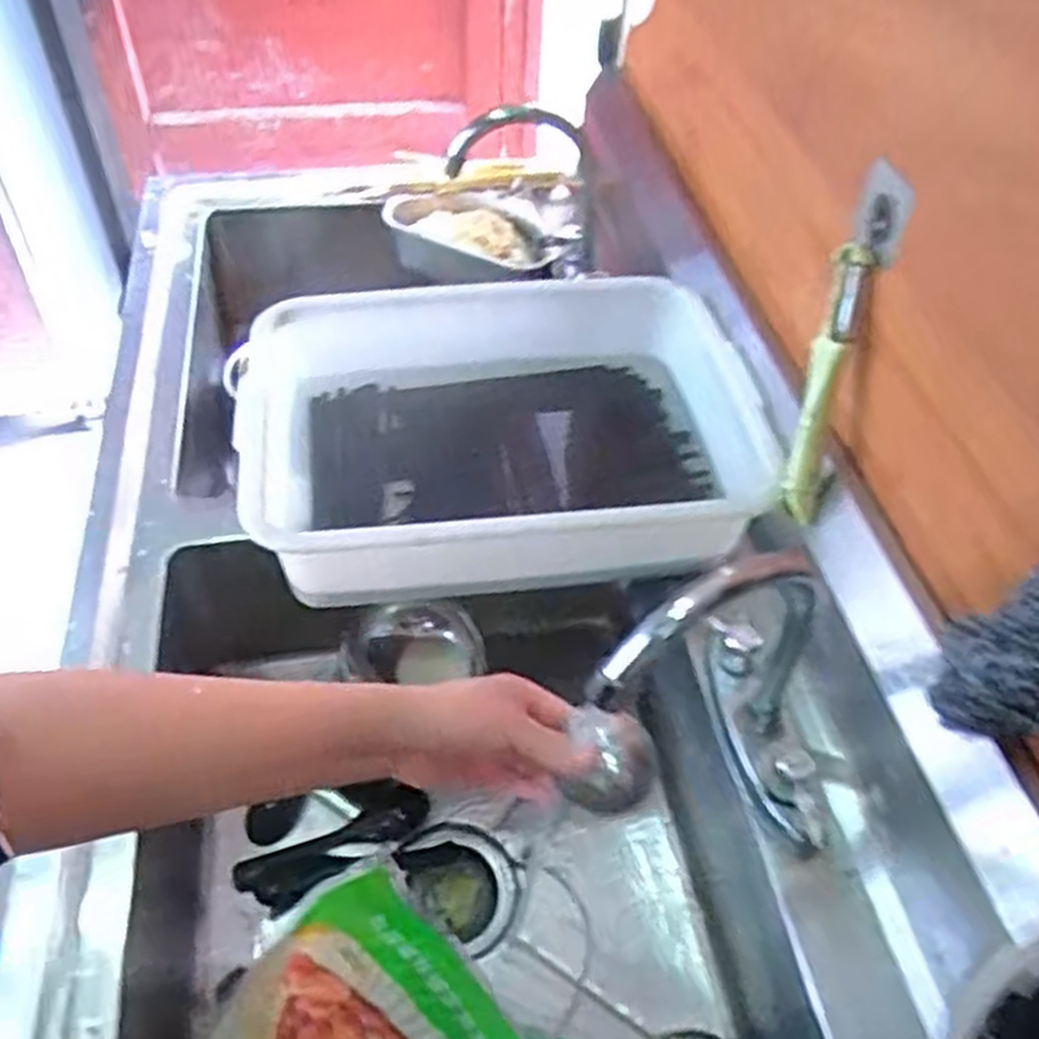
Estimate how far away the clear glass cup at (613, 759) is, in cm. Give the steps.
Edges: (596, 707), (597, 813)
Physical size: about 6.3 cm
Size in pixels = sqrt((597 - 596)^2 + (813 - 707)^2) = 106 px
Focal length: about 900 px
Distance from the camera = focal length * physical size / size in pixels = 900 * 6.3 / 106 = 53.5 cm
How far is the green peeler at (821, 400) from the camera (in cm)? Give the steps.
Edges: (857, 242), (791, 518)
Physical size: about 20.0 cm
Size in pixels = sqrt((857 - 791)^2 + (518 - 242)^2) = 284 px
Distance from the camera = focal length * physical size / size in pixels = 900 * 20.0 / 284 = 63.4 cm
